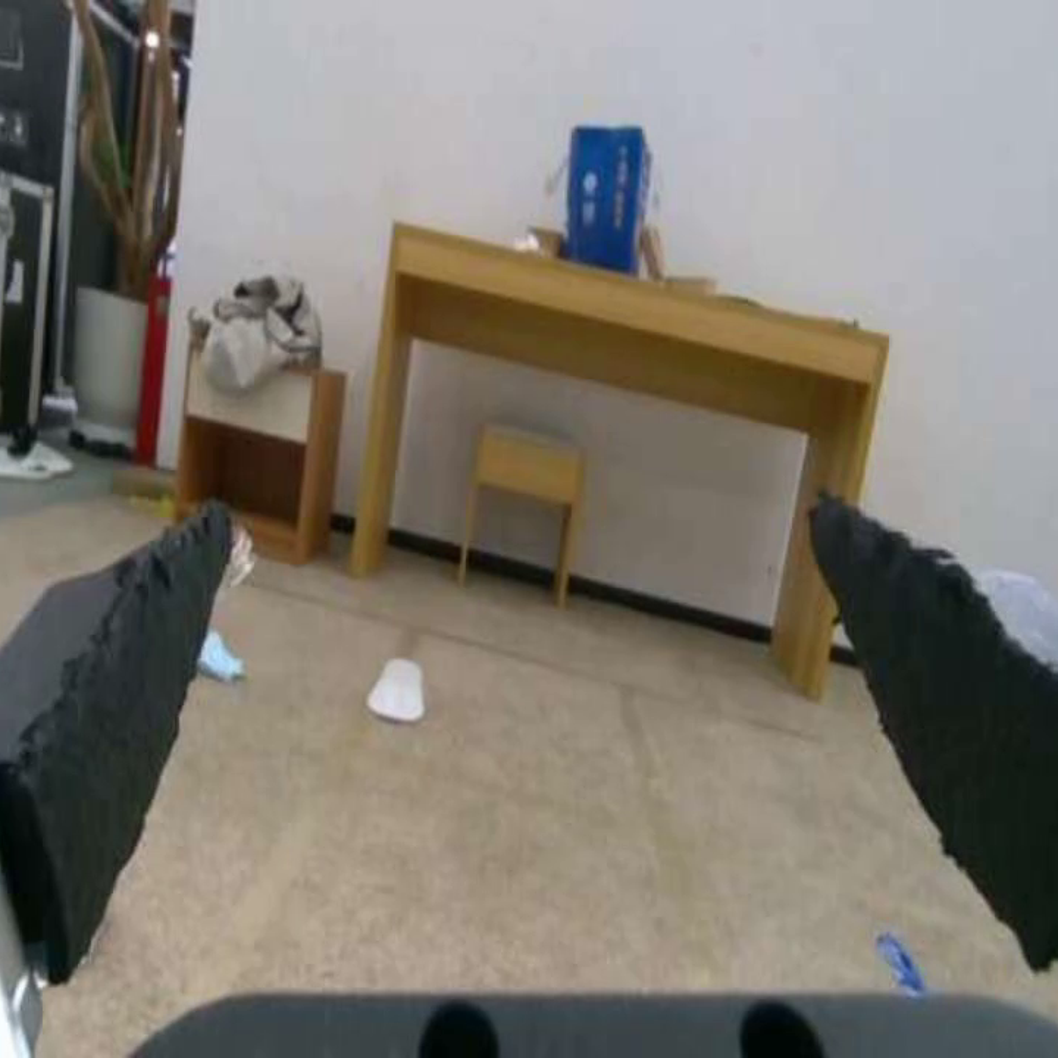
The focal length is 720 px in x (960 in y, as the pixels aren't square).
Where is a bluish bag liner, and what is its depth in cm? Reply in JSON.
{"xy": [610, 159], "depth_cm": 198.7}
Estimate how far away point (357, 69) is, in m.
2.41
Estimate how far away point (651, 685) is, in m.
1.82
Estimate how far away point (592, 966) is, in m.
0.87
